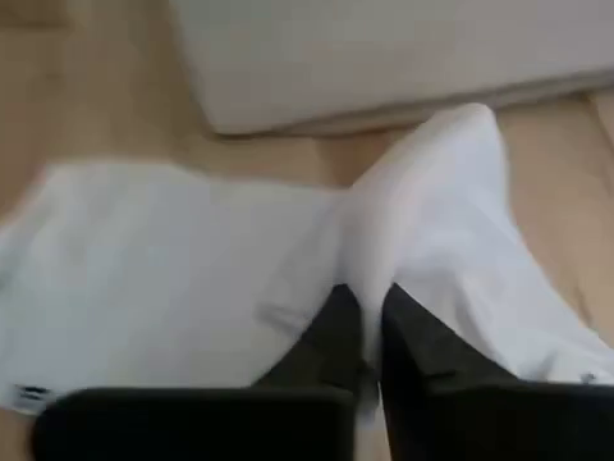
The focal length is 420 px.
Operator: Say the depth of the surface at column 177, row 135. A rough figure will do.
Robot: Approximately 16 cm.
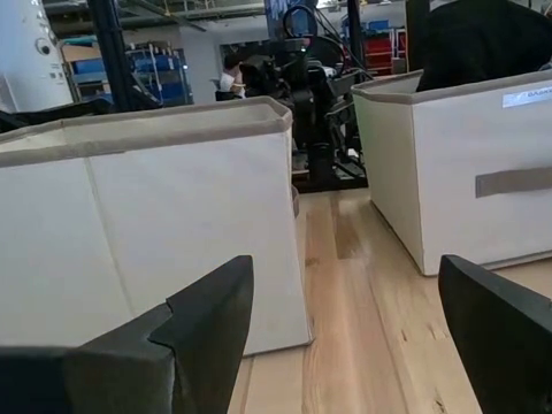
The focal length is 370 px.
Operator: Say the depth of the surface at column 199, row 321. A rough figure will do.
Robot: Approximately 7 cm.
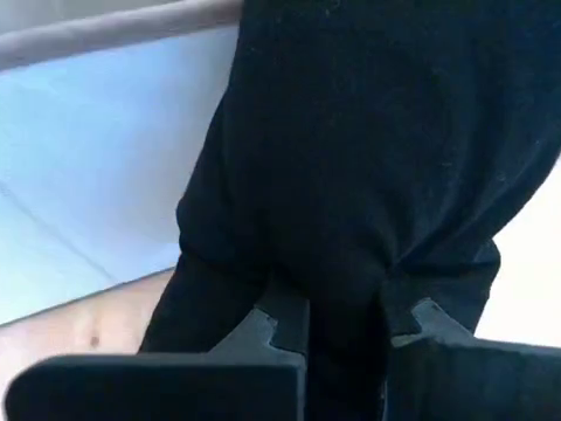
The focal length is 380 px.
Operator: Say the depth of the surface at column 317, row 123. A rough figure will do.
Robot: Approximately 10 cm.
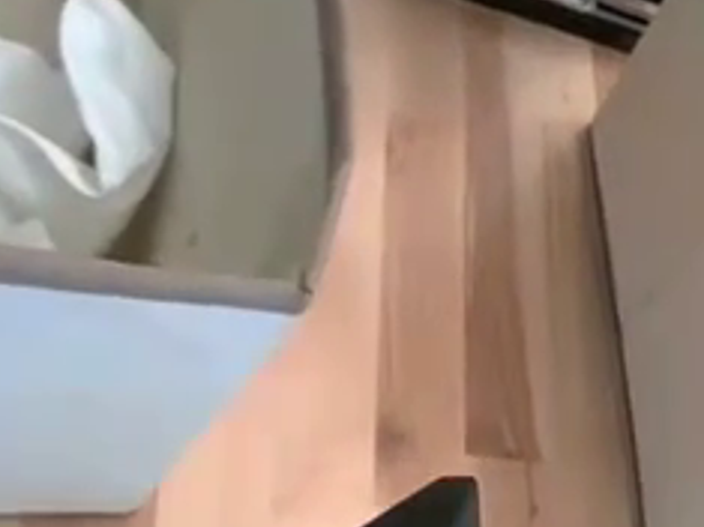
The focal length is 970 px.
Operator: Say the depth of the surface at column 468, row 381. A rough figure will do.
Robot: Approximately 47 cm.
